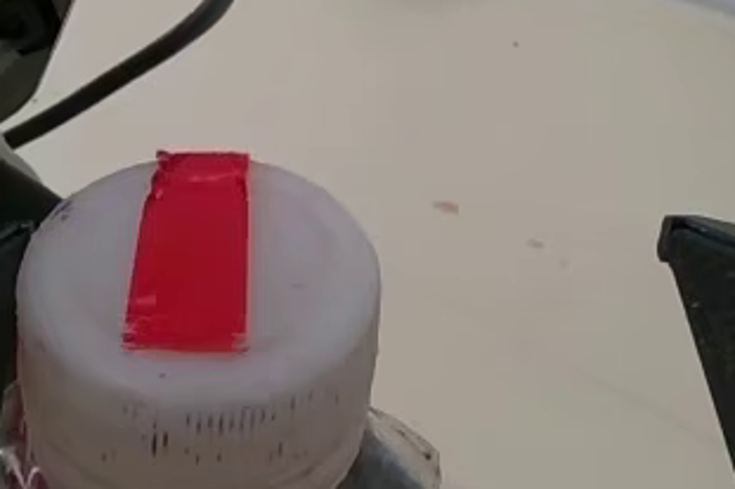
What's the grasp width for the red label strip? Give it in cm. Answer: The red label strip measures 1.2 centimetres across.
Need depth of the red label strip from the camera. Give it in cm. Answer: The red label strip sits 9.7 centimetres from the camera.
